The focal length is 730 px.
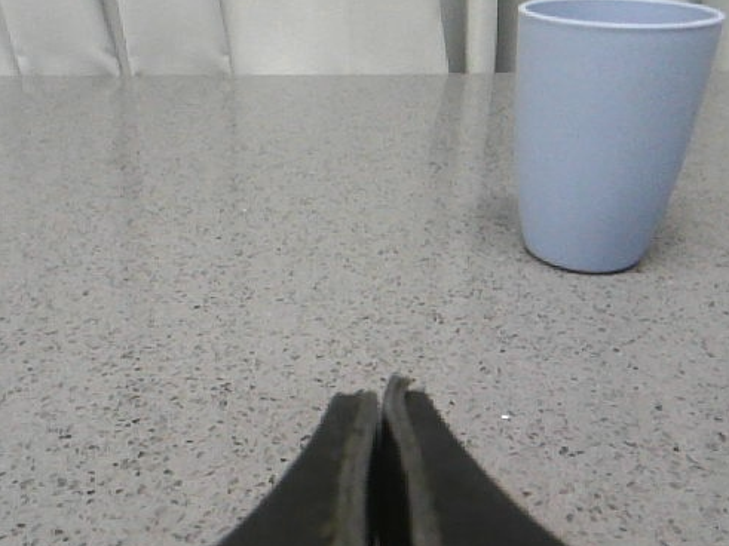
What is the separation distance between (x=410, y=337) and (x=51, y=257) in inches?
6.74

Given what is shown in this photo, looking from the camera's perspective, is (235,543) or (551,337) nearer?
(235,543)

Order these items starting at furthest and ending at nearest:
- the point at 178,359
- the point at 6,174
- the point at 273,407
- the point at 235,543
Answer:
the point at 6,174, the point at 178,359, the point at 273,407, the point at 235,543

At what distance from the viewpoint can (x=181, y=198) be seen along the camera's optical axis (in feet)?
1.292

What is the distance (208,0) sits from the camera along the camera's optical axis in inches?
24.51

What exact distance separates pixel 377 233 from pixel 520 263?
0.071 m

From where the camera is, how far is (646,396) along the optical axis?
0.238 metres

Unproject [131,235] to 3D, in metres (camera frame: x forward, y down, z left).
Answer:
(0.351, -0.018, 0.111)

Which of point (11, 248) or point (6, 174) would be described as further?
point (6, 174)

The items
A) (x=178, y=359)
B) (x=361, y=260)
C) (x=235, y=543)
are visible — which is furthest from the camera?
(x=361, y=260)

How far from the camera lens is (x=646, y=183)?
28.9 cm

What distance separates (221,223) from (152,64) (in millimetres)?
340

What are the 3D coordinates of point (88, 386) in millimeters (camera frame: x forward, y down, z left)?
(244, 38, 91)

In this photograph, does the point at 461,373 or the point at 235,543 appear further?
the point at 461,373

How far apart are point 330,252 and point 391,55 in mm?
373

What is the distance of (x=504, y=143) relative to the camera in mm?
479

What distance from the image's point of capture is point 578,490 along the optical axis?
20.1 centimetres

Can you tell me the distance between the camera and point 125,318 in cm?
28.3

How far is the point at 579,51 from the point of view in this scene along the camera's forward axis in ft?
0.863

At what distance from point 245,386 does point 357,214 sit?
0.495 ft

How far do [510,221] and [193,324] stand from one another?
0.558ft

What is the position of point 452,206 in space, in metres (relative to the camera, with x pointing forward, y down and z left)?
(0.384, -0.035, -0.046)

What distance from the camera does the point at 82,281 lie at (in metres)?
0.310
